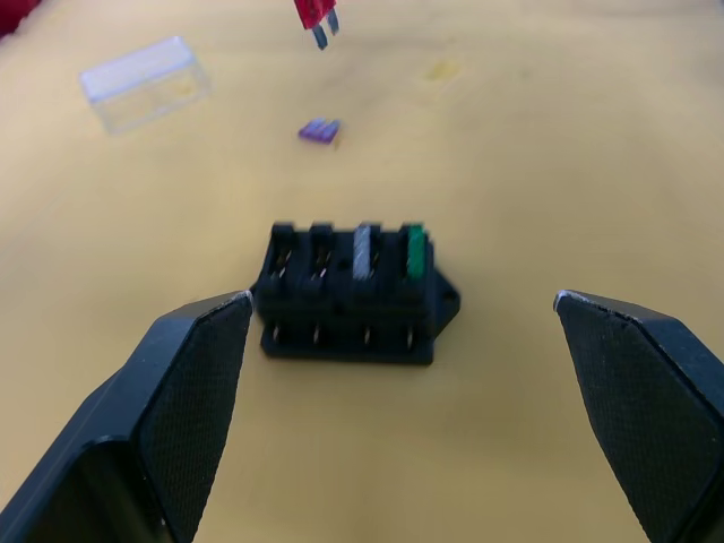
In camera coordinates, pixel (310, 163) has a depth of 23.1 cm.
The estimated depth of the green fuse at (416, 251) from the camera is 14.7 cm.
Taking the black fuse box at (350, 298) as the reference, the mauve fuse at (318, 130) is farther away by 9.5 cm.
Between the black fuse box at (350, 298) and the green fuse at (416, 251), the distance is 2.7 cm.
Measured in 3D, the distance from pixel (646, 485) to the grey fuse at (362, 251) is 10.1 cm.
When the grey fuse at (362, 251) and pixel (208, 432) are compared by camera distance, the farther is the grey fuse at (362, 251).
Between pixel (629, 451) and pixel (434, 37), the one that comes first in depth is pixel (629, 451).
